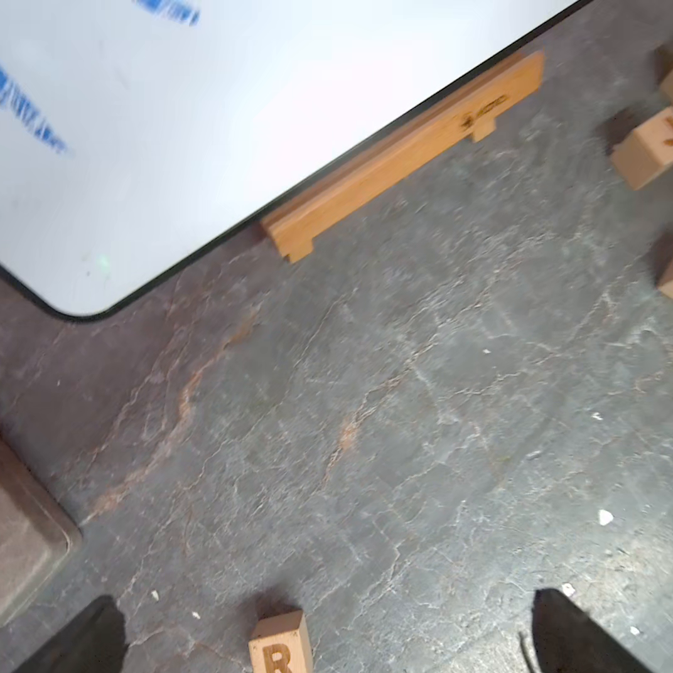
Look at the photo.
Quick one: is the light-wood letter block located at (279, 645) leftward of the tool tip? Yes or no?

yes

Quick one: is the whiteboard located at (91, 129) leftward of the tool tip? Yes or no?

yes

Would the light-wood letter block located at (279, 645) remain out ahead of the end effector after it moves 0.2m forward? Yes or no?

no

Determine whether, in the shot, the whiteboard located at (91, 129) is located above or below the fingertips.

above

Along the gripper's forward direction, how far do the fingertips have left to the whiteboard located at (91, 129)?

14.6cm

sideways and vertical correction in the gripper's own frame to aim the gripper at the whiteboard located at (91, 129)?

left: 10.2cm; up: 9.4cm

